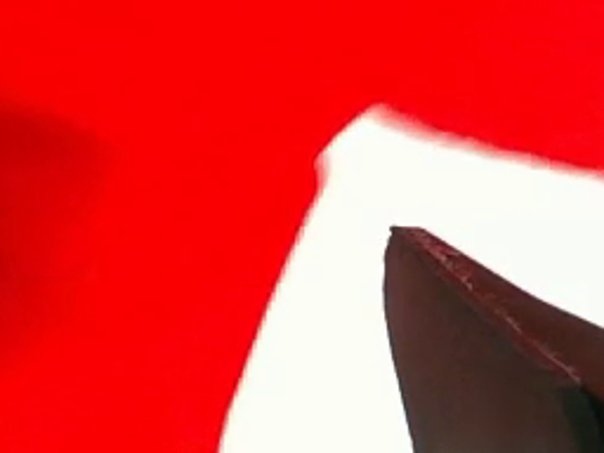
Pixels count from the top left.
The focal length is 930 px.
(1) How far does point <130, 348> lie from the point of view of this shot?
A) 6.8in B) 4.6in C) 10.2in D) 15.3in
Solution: C
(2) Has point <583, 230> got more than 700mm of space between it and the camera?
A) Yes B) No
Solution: B
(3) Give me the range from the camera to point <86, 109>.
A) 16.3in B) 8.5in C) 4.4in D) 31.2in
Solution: B
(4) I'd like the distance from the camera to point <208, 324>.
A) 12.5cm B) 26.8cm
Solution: B
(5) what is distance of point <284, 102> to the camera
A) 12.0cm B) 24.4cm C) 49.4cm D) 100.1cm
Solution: B
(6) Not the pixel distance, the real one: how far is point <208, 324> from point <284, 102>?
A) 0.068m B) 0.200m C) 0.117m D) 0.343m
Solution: A
